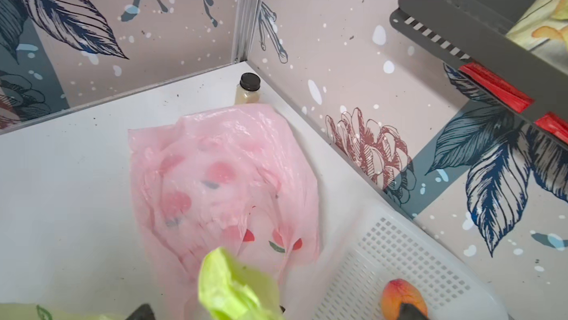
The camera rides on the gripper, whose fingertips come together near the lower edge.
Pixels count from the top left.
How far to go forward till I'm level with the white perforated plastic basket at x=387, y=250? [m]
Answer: 0.304 m.
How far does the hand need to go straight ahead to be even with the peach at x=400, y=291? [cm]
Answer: Around 23.2 cm to go.
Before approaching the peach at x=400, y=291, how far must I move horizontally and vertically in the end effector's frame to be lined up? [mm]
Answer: The sideways and vertical offset from the gripper's axis to the peach at x=400, y=291 is 193 mm to the right and 268 mm down.
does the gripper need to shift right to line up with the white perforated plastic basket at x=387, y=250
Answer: yes
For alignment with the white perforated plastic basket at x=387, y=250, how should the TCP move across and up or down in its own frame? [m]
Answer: The sideways and vertical offset from the gripper's axis to the white perforated plastic basket at x=387, y=250 is 0.196 m to the right and 0.255 m down.
